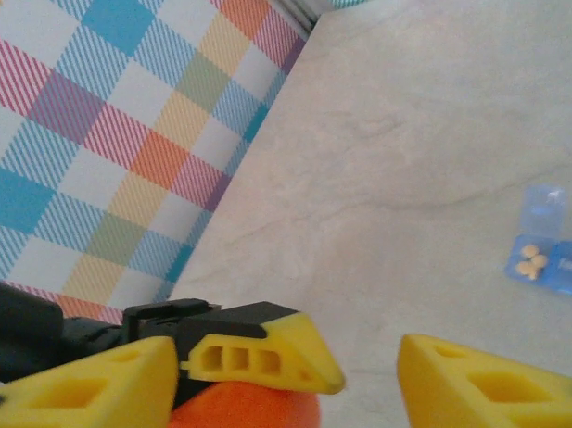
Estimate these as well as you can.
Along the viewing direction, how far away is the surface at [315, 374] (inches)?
5.5

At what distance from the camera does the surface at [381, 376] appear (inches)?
14.2

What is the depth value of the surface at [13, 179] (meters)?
0.569

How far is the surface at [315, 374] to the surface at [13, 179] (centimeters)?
63.2

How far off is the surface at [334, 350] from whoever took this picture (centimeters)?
40.9

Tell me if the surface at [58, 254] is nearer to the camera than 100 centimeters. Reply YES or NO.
YES.

